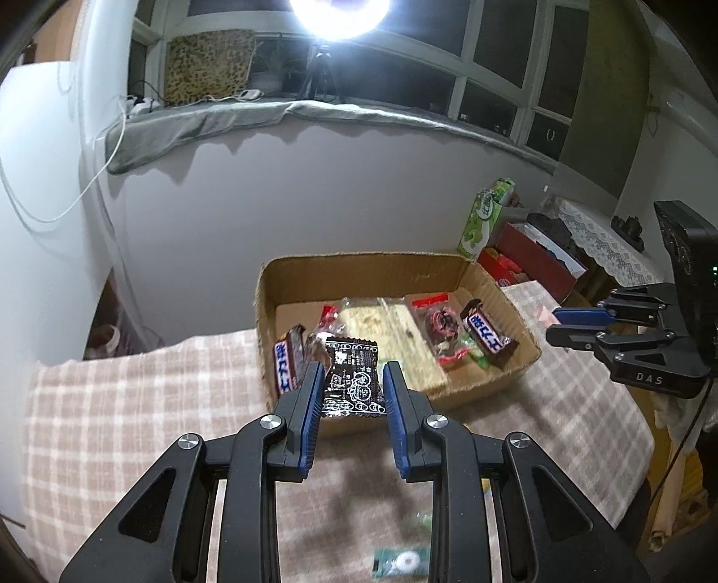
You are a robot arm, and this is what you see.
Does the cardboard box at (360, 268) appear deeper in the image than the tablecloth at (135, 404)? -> yes
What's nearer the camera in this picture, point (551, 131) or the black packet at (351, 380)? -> the black packet at (351, 380)
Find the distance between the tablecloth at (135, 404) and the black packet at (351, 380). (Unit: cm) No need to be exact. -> approximately 23 centimeters
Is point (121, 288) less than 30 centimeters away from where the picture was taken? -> no
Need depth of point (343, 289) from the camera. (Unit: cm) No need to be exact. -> approximately 32 centimeters
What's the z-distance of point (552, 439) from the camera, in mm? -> approximately 219 millimeters
